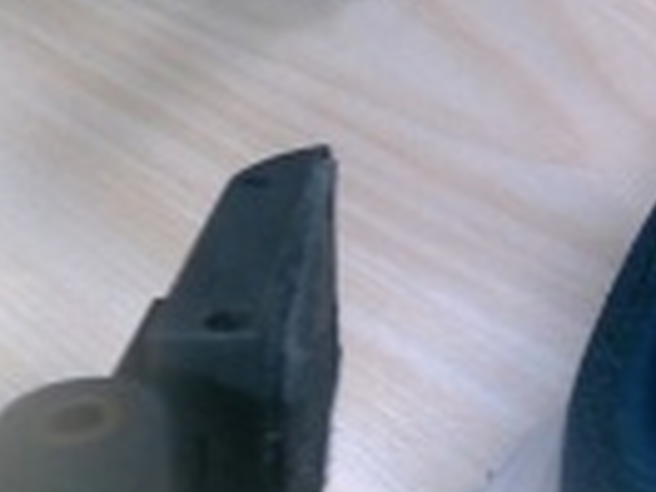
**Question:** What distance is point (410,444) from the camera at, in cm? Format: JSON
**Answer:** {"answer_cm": 17.7}

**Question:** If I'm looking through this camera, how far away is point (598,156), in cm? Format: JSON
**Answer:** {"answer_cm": 19.4}

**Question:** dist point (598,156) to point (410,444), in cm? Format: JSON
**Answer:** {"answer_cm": 6.2}

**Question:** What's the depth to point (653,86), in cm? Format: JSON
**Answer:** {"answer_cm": 19.8}

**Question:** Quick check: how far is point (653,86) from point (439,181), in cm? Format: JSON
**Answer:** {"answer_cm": 4.5}

